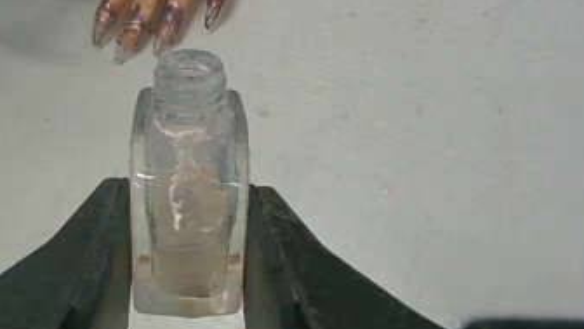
The bottle at (188, 138) appears at a camera distance of 12.4 cm.
The width of the bottle at (188, 138) is 2.0 cm.
The longest measurement of the bottle at (188, 138) is around 4.6 cm.
